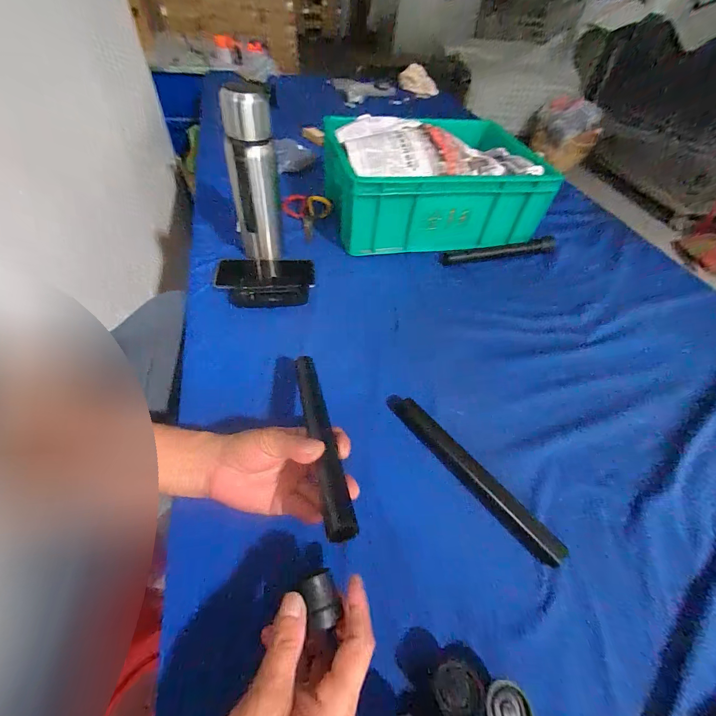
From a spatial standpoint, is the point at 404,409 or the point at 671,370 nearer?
the point at 404,409

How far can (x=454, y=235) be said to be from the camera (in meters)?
0.65

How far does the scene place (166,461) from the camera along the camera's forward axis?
32.0cm

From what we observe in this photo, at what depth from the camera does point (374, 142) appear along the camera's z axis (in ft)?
1.97

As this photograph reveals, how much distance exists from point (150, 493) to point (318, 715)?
35.6 cm

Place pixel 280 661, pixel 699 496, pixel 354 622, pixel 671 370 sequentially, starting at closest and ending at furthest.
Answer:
pixel 280 661, pixel 354 622, pixel 699 496, pixel 671 370

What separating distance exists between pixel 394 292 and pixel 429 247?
127mm

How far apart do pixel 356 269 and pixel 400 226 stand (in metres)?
0.11

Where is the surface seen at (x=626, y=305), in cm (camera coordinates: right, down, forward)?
(48.4, -9.5, 60.7)

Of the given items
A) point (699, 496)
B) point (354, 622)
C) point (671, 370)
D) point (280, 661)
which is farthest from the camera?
point (671, 370)

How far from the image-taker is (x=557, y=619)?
30.3 cm

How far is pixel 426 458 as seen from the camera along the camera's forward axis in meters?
0.40

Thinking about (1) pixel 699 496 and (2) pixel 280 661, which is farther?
(1) pixel 699 496

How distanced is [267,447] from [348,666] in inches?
6.63

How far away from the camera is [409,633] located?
29.6 cm

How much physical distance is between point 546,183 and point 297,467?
2.086ft

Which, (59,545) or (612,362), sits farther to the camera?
(612,362)

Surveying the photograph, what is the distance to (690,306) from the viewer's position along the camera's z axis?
60.4 cm

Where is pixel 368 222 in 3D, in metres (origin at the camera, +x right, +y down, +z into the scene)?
(0.019, -0.240, 0.594)

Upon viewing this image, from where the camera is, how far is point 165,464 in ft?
1.05

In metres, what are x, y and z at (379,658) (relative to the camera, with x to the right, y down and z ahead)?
(0.018, 0.255, 0.285)

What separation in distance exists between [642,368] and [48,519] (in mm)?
818

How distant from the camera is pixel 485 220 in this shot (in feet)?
2.09
